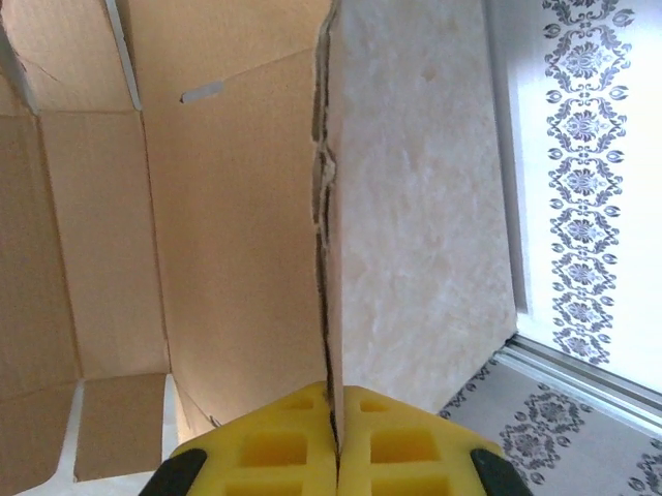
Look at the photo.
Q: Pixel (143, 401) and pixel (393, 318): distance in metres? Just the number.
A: 0.237
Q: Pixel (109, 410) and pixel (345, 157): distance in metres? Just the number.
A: 0.228
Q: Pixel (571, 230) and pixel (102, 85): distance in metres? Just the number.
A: 0.466
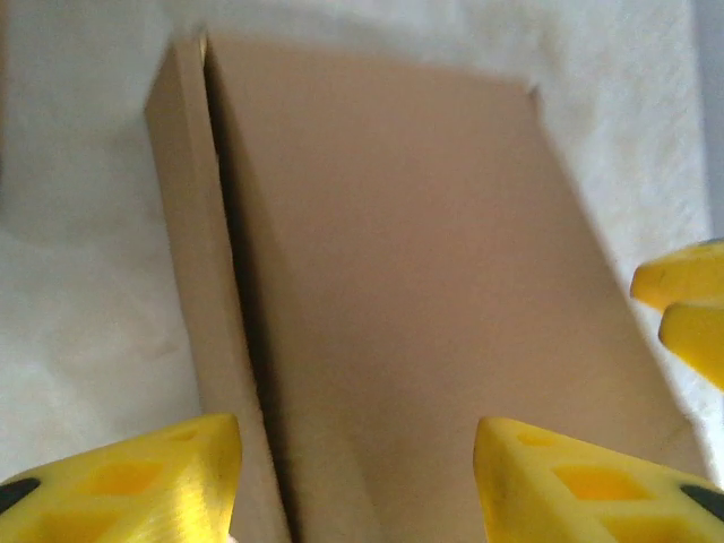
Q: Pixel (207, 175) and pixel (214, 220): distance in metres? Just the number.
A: 0.011
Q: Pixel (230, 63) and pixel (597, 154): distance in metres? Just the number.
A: 0.327
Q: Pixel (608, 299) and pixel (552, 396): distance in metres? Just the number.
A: 0.057
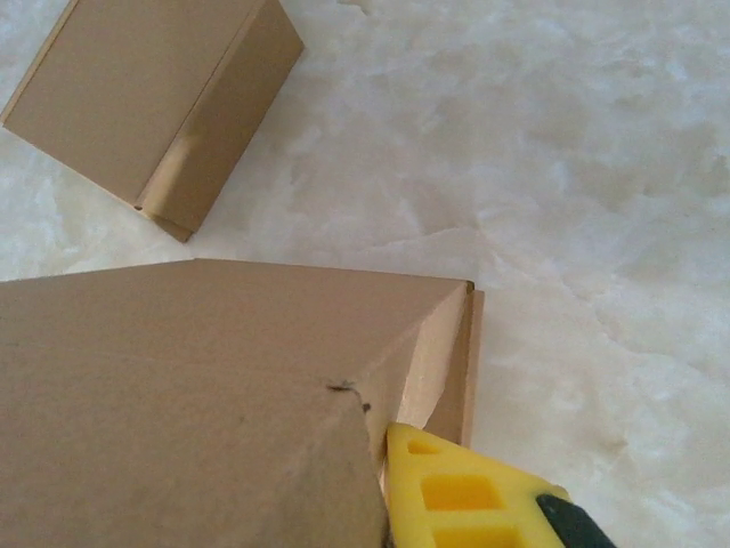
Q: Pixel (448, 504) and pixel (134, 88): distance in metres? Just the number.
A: 0.301
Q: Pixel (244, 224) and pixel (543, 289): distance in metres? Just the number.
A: 0.188
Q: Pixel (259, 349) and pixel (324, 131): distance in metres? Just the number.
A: 0.223
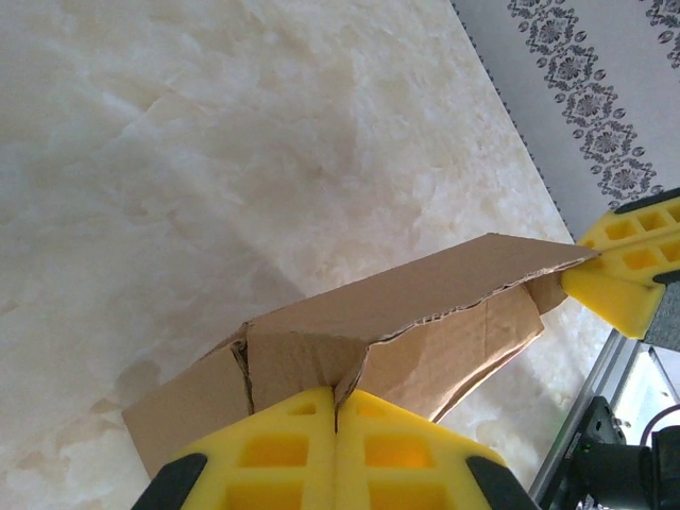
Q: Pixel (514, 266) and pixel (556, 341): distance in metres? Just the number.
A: 0.407
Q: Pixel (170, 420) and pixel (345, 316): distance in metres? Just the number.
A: 0.122
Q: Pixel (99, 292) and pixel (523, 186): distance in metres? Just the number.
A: 0.522
